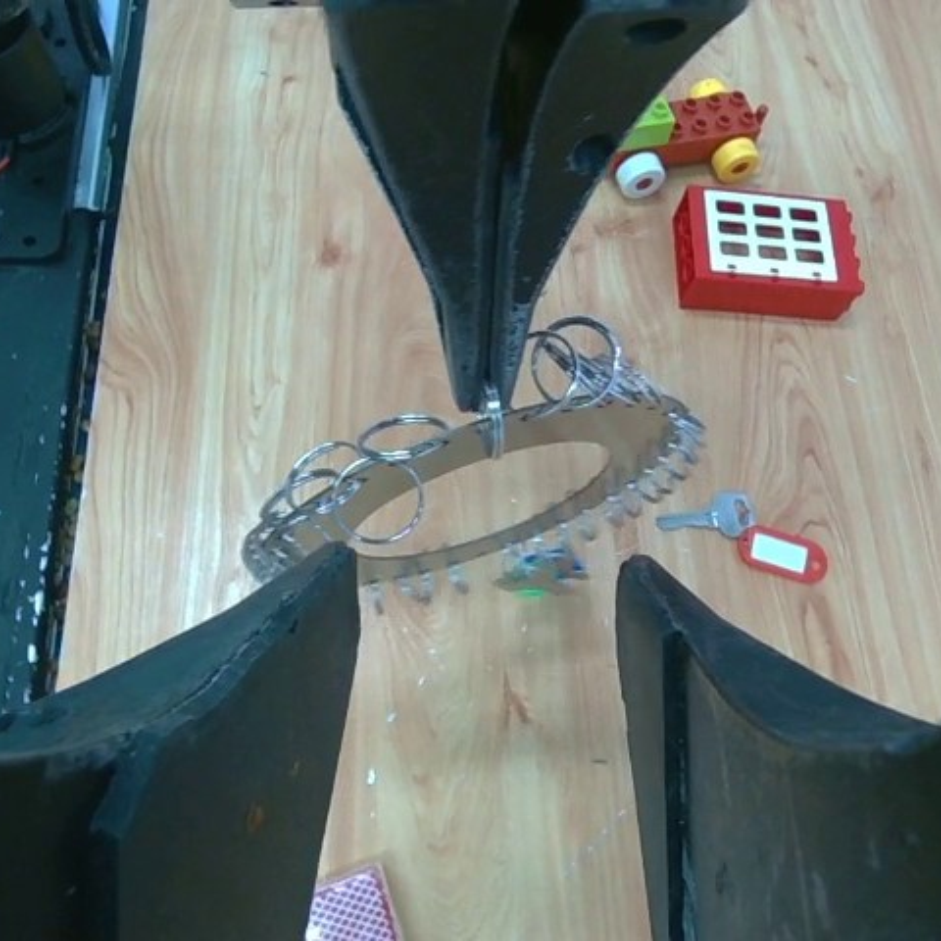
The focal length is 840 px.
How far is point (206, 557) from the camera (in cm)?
39.8
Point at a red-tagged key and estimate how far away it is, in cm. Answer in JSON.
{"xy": [785, 553], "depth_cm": 43.3}
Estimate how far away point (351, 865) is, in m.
0.357
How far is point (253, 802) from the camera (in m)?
0.088
